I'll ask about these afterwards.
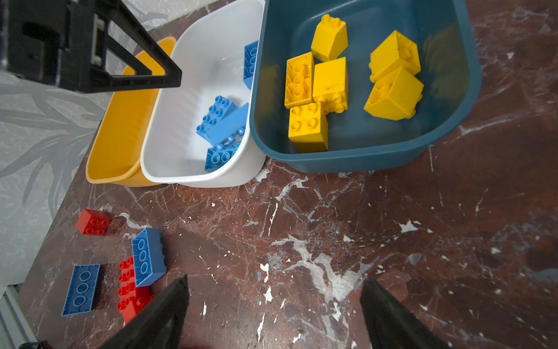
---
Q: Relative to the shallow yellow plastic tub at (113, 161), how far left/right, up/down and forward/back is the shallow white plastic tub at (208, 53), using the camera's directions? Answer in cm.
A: right 17.9 / up 16.9 / back 2.4
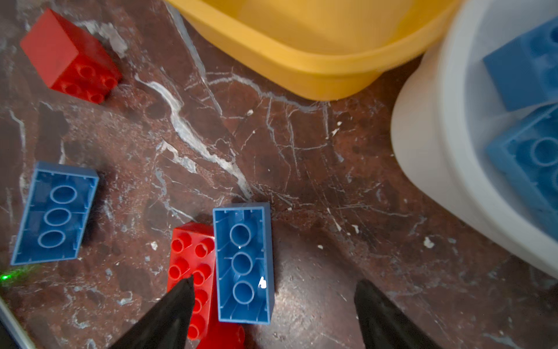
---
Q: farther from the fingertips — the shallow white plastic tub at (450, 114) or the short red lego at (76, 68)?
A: short red lego
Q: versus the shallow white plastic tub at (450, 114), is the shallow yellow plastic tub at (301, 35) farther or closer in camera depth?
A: farther
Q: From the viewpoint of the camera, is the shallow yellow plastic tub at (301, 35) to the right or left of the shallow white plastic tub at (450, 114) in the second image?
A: left
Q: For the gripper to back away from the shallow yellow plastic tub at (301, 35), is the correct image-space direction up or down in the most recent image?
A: down
